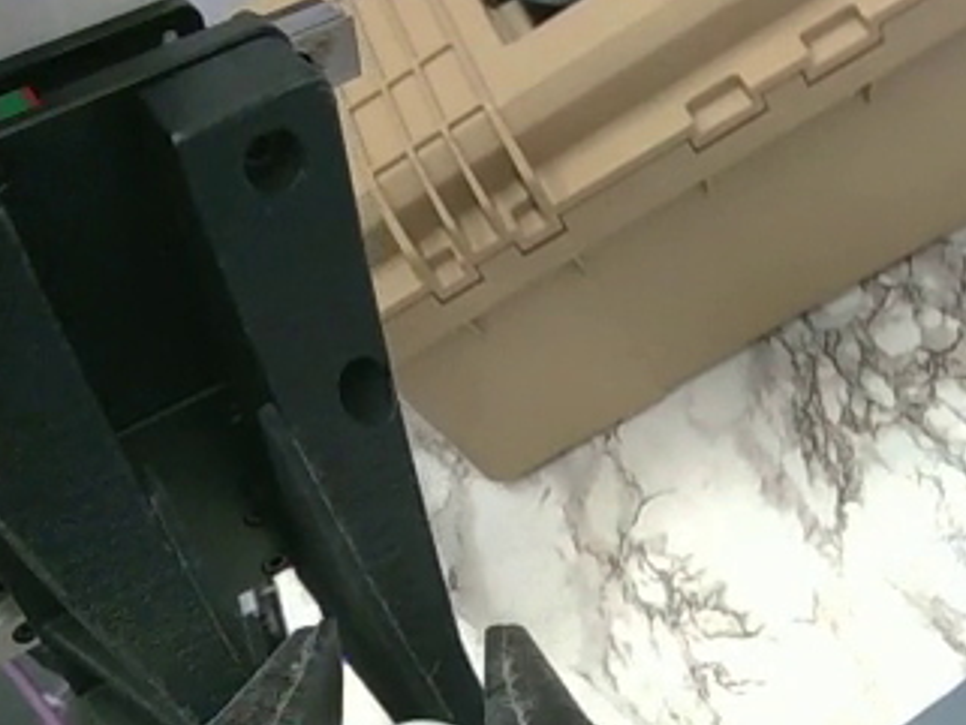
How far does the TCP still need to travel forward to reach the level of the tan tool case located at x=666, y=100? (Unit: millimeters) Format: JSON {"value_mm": 334}
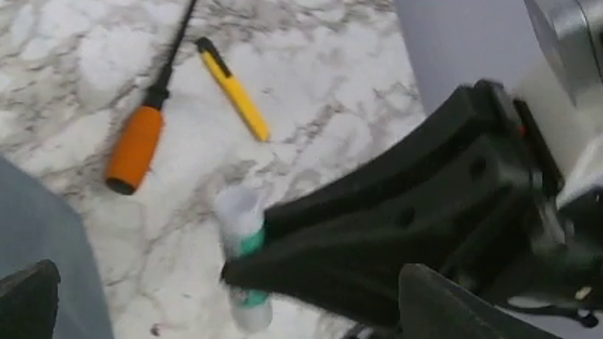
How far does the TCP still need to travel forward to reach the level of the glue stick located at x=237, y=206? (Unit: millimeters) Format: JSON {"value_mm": 70}
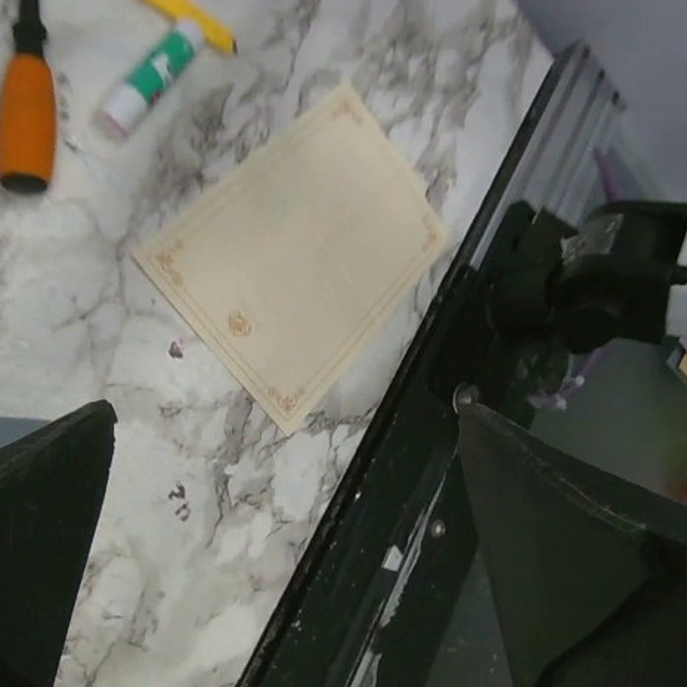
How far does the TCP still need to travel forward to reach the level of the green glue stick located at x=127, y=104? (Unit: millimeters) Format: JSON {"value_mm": 213}
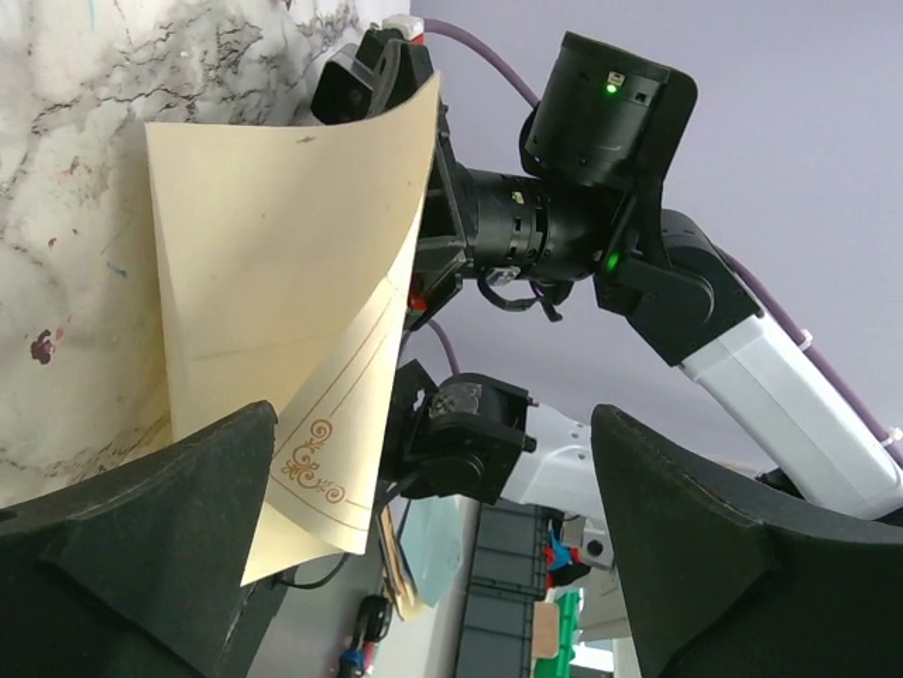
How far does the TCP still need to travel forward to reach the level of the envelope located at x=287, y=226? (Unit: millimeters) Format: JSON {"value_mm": 62}
